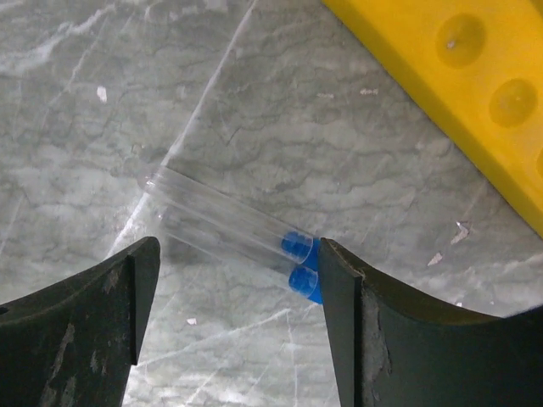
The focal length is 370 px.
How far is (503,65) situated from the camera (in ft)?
0.440

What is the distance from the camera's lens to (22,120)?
0.452 feet

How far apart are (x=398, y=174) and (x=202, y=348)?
0.123 metres

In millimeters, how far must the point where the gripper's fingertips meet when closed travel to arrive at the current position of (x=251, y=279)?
27

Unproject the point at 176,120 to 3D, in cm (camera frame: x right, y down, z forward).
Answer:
(-3.8, -3.3, 14.3)

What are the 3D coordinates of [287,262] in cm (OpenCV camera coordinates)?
(0.7, 2.7, 16.8)

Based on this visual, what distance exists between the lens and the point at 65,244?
0.156m

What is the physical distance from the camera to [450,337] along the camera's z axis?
2.00 inches

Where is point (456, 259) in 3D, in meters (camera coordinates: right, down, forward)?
(0.086, 0.026, 0.176)

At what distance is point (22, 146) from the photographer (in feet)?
0.462

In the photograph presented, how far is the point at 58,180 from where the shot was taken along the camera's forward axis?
14.6 centimetres

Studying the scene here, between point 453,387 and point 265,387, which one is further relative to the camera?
point 265,387

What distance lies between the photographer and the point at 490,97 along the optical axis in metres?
0.137

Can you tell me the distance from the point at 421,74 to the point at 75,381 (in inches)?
5.45

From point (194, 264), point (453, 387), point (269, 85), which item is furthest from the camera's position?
point (194, 264)

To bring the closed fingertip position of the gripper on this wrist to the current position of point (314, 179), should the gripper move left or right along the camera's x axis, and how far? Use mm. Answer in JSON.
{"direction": "right", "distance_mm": 32}

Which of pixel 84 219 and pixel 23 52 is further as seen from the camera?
pixel 84 219

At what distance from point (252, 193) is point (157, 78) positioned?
5.9 cm

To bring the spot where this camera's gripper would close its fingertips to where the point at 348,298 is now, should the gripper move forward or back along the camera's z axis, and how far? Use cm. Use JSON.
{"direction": "back", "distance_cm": 4.7}

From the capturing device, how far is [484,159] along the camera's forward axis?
15.0 centimetres

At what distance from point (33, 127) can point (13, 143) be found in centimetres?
1.1

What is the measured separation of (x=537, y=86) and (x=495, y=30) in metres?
0.027

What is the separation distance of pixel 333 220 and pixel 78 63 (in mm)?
120

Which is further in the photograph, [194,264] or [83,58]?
[194,264]

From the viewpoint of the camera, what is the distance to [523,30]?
0.131m

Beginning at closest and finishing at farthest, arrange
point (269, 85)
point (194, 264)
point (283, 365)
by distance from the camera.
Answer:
point (269, 85)
point (194, 264)
point (283, 365)

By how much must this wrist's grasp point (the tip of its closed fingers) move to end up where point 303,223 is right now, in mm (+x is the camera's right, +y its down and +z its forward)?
(28, -9, 14)
